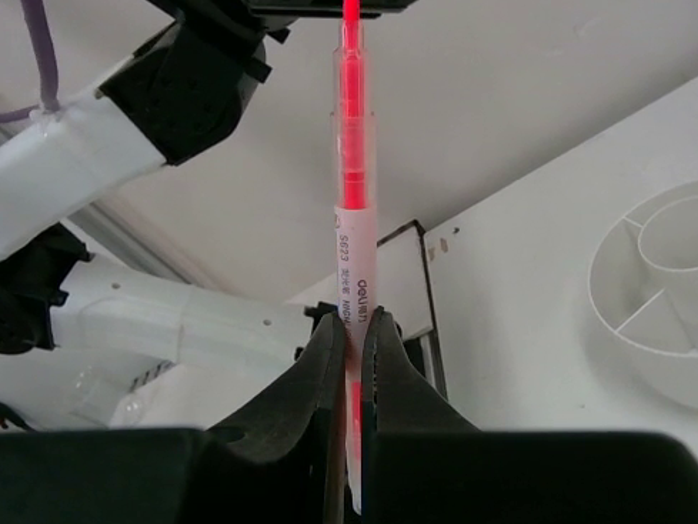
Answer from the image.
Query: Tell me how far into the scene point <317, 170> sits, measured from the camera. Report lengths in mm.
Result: 703 millimetres
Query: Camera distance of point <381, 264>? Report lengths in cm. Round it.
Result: 74 centimetres
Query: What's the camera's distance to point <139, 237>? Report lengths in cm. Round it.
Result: 73 centimetres
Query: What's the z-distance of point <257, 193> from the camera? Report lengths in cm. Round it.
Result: 72 centimetres
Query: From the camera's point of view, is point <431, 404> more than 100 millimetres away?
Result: No
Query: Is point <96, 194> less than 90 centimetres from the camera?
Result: Yes
